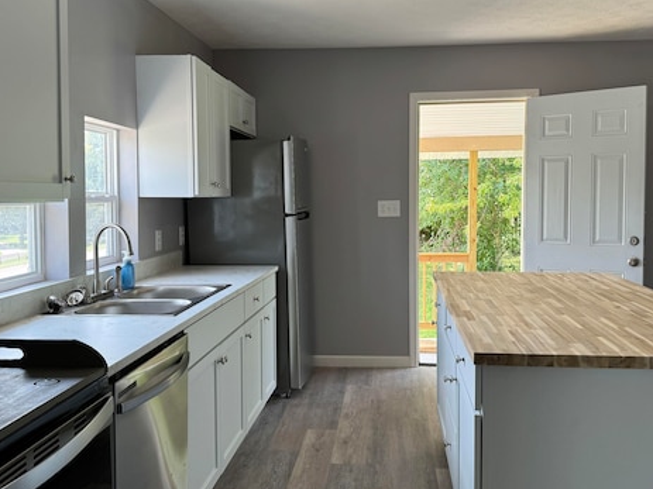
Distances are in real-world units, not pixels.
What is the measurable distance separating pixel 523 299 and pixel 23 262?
2.04 meters

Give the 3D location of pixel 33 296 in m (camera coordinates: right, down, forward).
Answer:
(-1.12, 0.20, 2.28)

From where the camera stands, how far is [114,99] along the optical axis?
2943mm

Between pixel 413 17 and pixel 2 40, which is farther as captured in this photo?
pixel 413 17

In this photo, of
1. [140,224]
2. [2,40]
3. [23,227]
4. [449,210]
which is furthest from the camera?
[449,210]

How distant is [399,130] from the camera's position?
4.37 meters

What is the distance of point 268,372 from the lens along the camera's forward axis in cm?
351

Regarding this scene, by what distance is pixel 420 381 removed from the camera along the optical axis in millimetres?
4118

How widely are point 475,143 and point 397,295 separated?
3203mm

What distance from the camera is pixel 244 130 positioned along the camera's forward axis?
4069 millimetres

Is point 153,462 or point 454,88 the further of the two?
point 454,88

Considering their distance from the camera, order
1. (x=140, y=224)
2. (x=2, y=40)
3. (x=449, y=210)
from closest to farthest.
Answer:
(x=2, y=40), (x=140, y=224), (x=449, y=210)

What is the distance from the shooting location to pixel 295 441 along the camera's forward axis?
10.2ft

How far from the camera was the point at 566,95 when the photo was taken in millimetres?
4004

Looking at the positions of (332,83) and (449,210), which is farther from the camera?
(449,210)

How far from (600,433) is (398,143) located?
3.04 m

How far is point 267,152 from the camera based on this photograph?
370 centimetres

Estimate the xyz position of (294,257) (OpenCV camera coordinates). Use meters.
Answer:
(-0.20, 0.08, 3.76)

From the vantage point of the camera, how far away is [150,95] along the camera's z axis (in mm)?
3166

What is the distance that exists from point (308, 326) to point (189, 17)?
2135 mm

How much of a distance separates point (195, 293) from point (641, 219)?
294 centimetres

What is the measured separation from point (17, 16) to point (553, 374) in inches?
70.9

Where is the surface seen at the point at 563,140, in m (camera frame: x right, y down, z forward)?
(1.63, -0.72, 4.04)
